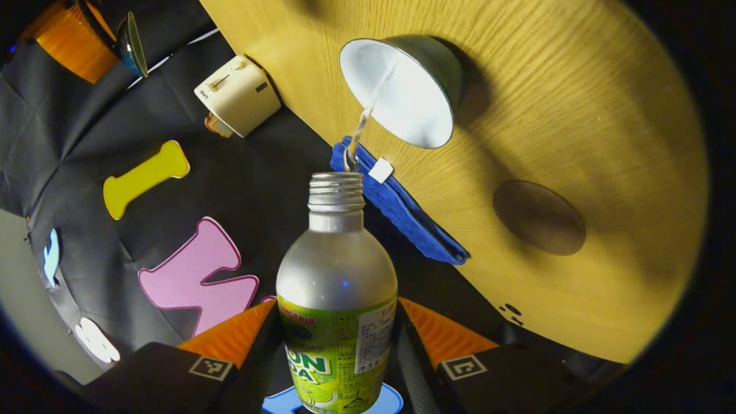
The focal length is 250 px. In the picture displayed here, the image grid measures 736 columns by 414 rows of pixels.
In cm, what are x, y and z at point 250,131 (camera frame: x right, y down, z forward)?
(-25.9, -19.0, 48.4)

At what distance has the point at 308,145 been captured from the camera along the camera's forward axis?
490 millimetres

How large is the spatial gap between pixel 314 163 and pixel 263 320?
420 mm

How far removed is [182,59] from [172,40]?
6.6 cm

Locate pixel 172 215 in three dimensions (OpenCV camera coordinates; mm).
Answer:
(-406, 27, 399)

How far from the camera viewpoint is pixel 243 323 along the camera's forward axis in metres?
0.098

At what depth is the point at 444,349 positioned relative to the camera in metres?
0.085

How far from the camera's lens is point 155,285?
345mm

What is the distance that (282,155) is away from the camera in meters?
0.481

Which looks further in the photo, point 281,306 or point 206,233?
point 206,233

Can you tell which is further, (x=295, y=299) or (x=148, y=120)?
(x=148, y=120)

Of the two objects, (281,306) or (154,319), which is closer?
(281,306)

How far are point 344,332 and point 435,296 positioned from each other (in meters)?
0.414

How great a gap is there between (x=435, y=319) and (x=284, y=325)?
7.5 centimetres

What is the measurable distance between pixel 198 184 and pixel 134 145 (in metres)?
0.202

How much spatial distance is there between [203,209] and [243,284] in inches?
7.80

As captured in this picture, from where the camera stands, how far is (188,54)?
13.18 inches

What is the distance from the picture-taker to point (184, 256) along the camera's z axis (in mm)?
374

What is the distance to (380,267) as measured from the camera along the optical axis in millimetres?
107

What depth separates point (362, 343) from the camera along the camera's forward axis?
99 millimetres

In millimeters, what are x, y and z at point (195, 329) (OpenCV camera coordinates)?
(-325, 283, 341)
